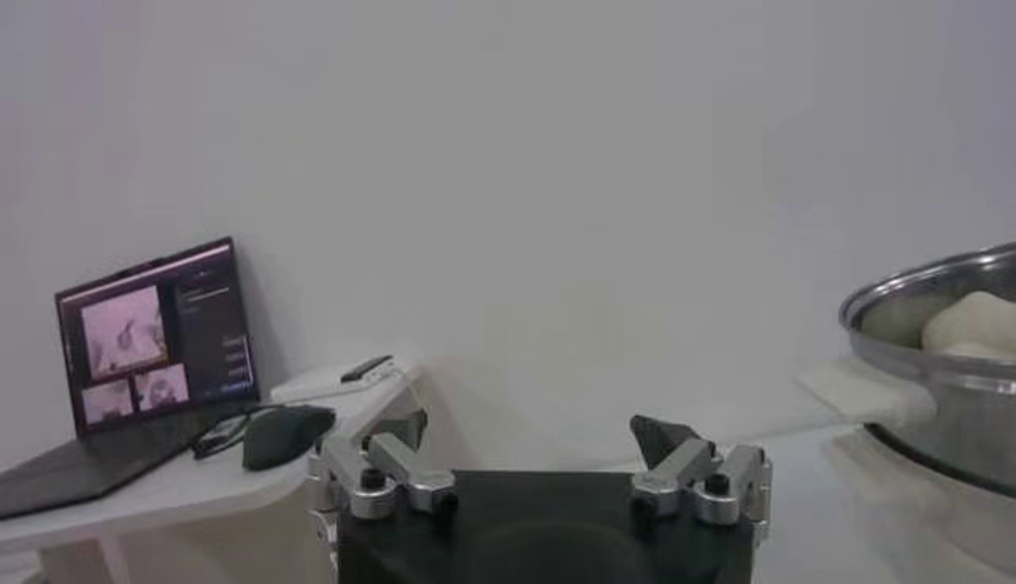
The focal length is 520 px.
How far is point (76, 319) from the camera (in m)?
0.838
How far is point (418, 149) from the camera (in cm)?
70.5
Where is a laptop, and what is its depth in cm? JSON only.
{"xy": [153, 321], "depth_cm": 80.1}
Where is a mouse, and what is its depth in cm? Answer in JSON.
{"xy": [283, 430], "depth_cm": 48.6}
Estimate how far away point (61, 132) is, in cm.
82.5
